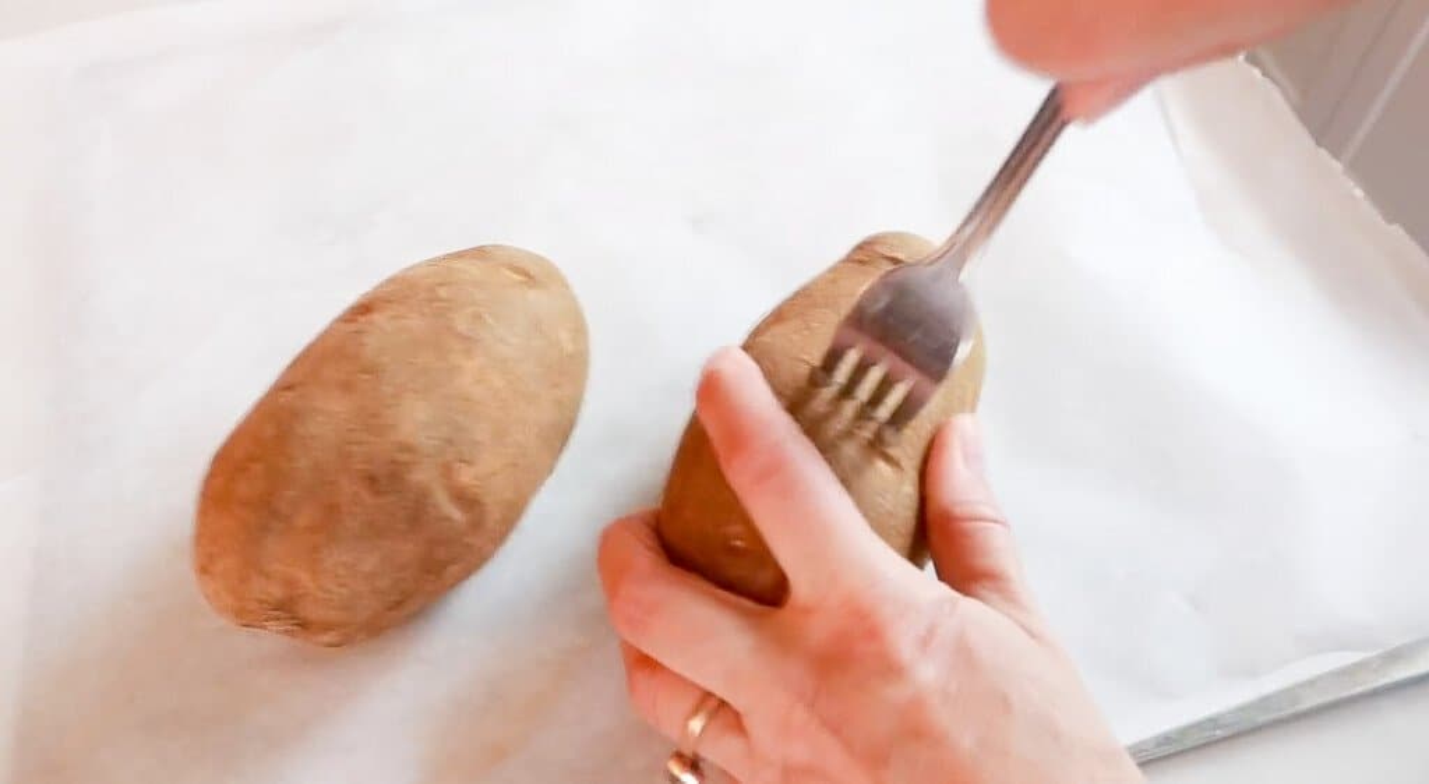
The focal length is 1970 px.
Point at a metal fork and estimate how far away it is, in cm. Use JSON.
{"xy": [928, 302], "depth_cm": 47.9}
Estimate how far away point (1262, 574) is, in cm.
56.2
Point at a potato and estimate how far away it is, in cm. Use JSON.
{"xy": [395, 448], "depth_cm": 48.1}
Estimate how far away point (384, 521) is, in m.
0.481
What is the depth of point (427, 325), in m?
0.498
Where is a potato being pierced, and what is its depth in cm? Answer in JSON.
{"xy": [831, 428], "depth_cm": 48.7}
